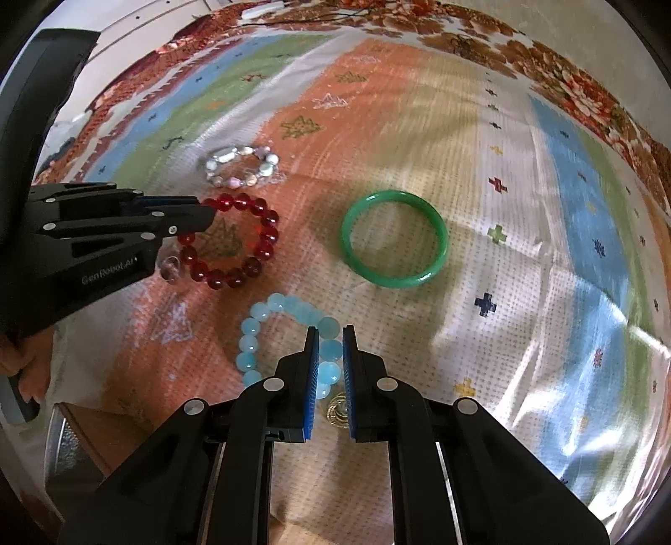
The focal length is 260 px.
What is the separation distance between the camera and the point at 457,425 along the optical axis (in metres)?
0.057

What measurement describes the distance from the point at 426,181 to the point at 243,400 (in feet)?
0.621

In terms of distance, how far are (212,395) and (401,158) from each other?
22.4 cm

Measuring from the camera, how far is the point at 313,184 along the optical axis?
189mm

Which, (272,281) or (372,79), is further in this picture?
(372,79)

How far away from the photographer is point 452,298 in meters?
0.150

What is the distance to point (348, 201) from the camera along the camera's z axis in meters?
0.182

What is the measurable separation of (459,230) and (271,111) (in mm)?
227

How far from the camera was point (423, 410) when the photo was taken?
0.064 m

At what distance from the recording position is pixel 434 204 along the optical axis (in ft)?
0.578

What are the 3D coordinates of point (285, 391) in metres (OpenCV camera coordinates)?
(-0.015, 0.036, 0.073)

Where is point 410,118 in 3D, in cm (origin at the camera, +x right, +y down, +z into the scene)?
(7.9, -16.2, 22.2)

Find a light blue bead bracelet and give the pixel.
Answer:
(268, 312)

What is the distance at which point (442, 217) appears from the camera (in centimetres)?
17.2

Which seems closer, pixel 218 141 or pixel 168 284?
pixel 168 284

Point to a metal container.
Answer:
(71, 452)

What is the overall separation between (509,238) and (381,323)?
120 millimetres

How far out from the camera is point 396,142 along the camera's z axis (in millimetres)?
205

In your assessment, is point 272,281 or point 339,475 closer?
point 339,475
